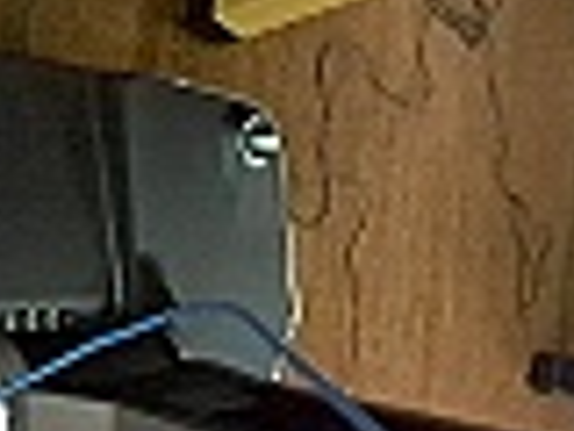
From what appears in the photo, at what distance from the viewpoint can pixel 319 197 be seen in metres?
1.304

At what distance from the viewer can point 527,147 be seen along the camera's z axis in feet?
6.818

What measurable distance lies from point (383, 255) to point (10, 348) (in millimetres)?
1129

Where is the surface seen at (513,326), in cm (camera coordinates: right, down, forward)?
(63.6, 32.1, 197.7)

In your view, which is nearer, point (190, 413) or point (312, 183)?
point (190, 413)

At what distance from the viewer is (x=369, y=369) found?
4.650 ft

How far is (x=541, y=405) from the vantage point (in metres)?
2.110

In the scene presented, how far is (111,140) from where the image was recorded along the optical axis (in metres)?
0.620

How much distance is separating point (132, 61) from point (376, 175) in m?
0.674

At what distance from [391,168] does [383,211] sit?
10.1 centimetres

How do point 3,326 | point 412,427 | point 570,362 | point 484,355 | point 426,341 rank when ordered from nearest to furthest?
point 412,427 → point 3,326 → point 426,341 → point 484,355 → point 570,362

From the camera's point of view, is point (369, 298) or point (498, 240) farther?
point (498, 240)

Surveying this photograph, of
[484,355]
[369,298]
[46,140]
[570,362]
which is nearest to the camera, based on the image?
[46,140]

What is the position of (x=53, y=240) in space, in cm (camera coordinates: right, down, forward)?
(-21.0, 2.2, 56.4)

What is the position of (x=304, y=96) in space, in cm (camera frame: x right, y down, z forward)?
(3.0, -22.7, 127.9)

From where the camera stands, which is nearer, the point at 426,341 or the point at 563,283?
the point at 426,341

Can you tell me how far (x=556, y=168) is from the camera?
7.365ft

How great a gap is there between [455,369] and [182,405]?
1445 mm

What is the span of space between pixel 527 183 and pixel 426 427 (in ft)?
6.119

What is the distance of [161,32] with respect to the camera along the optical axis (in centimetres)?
100.0

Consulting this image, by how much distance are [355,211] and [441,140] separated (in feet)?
1.339

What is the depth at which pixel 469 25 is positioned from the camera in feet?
5.948

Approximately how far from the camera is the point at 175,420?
12.83 inches
